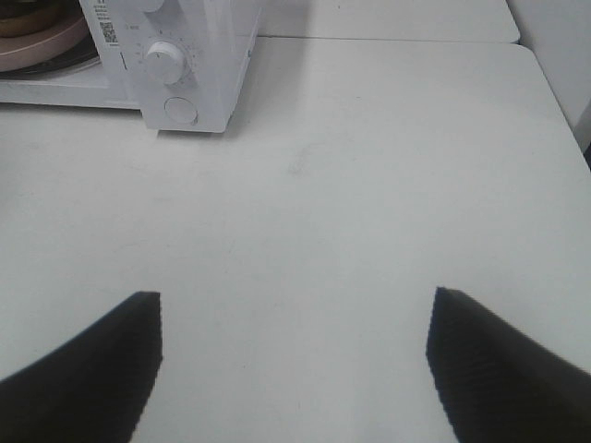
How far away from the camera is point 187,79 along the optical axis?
1.571 ft

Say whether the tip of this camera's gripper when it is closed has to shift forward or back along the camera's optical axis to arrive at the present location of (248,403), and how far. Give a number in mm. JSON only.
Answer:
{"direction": "forward", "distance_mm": 225}

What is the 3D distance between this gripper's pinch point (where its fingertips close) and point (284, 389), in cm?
25.6

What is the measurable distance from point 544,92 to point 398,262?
1.147 feet

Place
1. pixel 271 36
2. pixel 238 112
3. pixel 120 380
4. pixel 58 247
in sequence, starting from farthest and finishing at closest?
1. pixel 271 36
2. pixel 238 112
3. pixel 58 247
4. pixel 120 380

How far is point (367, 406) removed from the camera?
34.3 cm

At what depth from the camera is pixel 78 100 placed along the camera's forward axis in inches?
21.67

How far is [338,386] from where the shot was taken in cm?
35.3

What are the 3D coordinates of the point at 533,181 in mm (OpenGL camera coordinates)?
(254, 24, -497)

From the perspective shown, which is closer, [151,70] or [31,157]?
[151,70]

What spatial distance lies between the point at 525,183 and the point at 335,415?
32.0 centimetres

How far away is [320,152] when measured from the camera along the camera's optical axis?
530 millimetres

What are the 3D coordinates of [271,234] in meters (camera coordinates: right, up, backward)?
(-0.025, -0.031, -0.452)

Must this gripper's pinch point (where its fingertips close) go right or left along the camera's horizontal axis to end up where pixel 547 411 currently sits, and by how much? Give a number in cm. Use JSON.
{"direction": "right", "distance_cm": 3.8}

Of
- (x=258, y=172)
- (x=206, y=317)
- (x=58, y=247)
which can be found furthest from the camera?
(x=258, y=172)

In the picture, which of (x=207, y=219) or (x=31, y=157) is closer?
(x=207, y=219)

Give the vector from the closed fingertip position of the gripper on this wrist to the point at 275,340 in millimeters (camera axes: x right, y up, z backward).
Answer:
(-17, -81, -259)

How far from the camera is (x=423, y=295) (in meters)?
0.40

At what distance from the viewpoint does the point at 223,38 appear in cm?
48.9

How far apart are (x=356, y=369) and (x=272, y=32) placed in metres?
0.54

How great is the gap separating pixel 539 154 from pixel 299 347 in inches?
13.99

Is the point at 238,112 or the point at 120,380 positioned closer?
the point at 120,380

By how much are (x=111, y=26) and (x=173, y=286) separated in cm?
25.4

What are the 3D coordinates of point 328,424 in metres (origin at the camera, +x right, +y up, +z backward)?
(0.023, -0.159, -0.335)

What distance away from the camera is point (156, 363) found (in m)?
0.12

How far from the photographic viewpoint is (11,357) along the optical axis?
37.3 cm

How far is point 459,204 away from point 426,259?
83 millimetres
